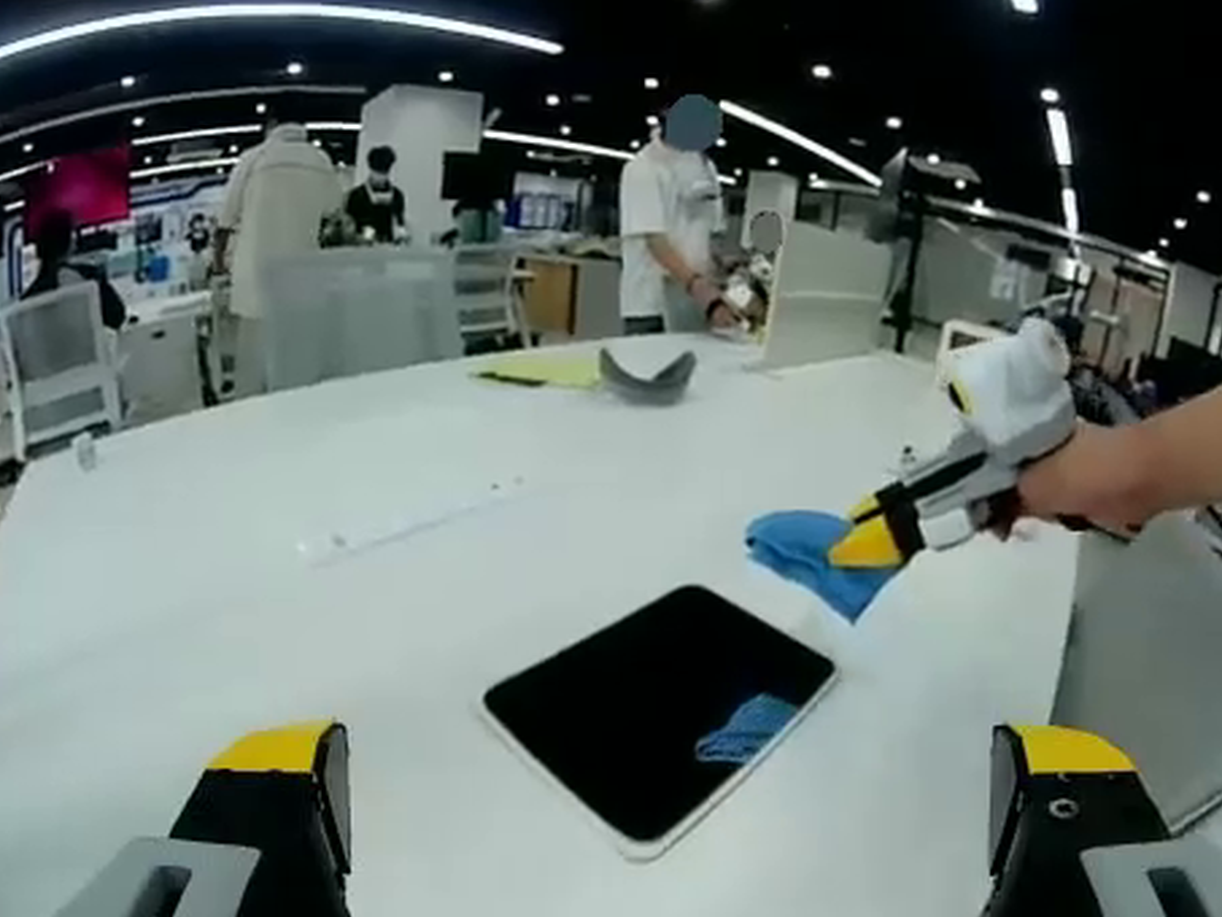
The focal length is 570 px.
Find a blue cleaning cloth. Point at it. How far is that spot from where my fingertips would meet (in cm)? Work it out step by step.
Where the fingertips would meet: at (646, 701), depth ≈ 12.4 cm
Blue cleaning cloth: at (789, 540), depth ≈ 36.6 cm
Forward = object depth - fingertip depth = 36.6 - 12.4 = 24.2 cm
Right of the fingertips ≈ 8.8 cm
Down from the fingertips ≈ -1.1 cm
Straight-line distance = √(forward² + right² + down²) = √(24.2² + 8.8² + (-1.1)²) = 25.8 cm
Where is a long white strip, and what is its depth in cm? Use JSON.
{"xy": [451, 28], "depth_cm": 322.5}
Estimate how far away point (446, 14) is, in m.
3.088
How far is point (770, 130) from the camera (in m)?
5.167
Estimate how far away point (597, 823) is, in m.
0.284
